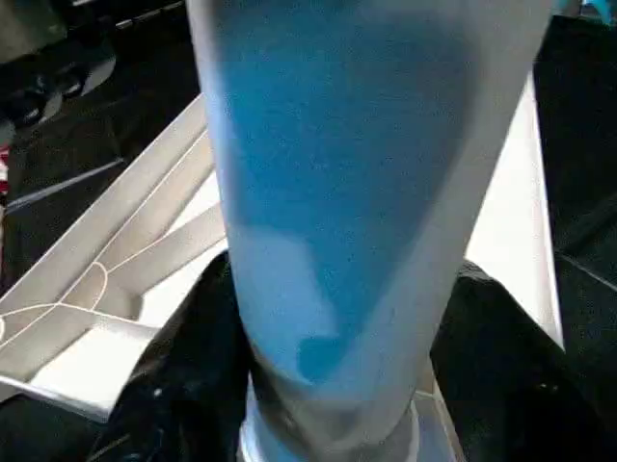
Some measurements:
- Give me the range from the camera to pixel (x=493, y=310).
- 71 millimeters.
- Give me the range from the camera to pixel (x=198, y=308).
- 70 millimeters.
- Give me the range from the camera to pixel (x=192, y=328).
- 66 millimeters.
- Give me the range from the camera to pixel (x=339, y=279).
- 55 millimeters.
- Give me the range from the camera to pixel (x=497, y=372).
- 66 millimeters.
- Give me the range from the camera to pixel (x=207, y=320).
- 67 millimeters.
- i need the depth for pixel (x=190, y=174)
- 333 millimeters.
